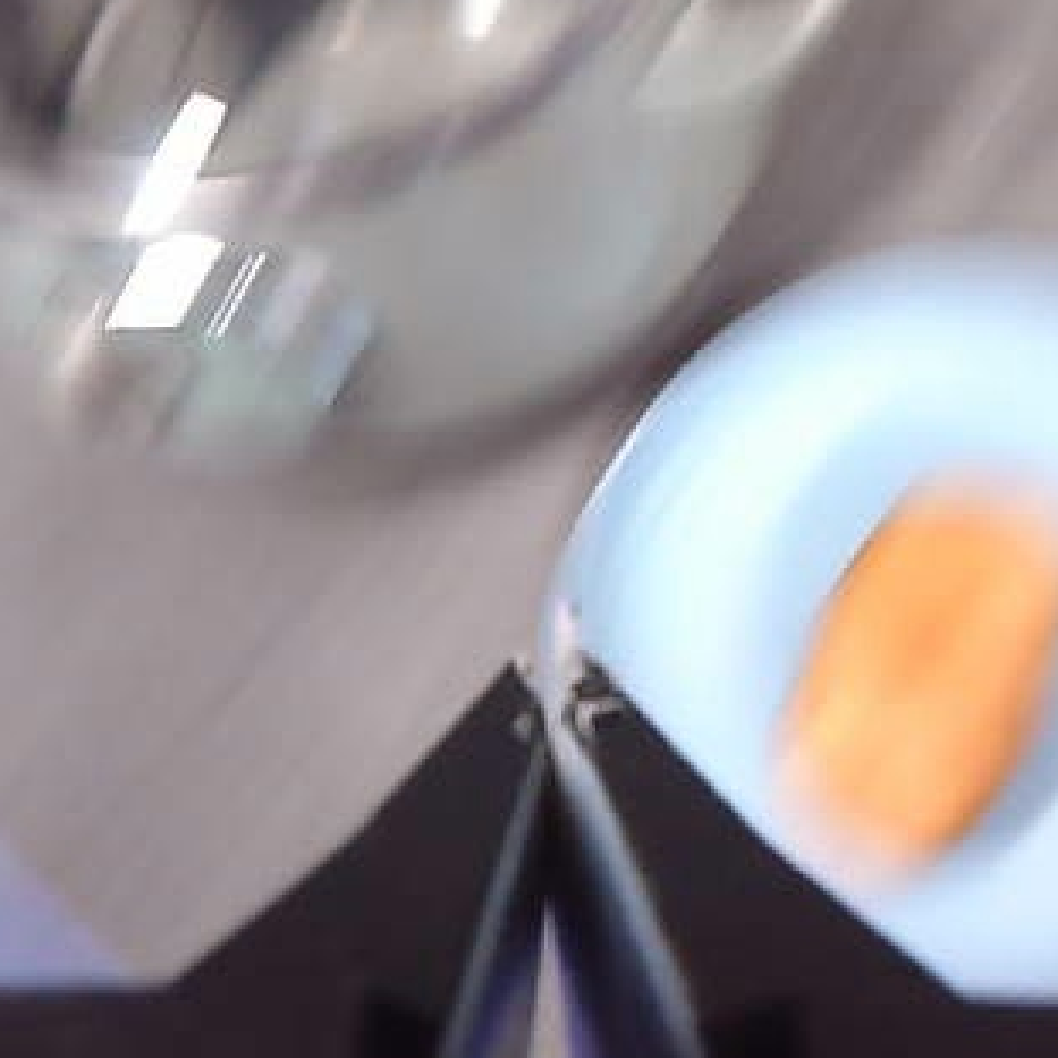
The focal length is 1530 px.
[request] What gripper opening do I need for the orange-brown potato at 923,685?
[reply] 2.0 inches or so.
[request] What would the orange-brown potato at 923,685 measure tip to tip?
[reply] It's 3.5 inches long.
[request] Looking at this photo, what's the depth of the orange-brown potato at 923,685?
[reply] 13.5 inches, roughly.
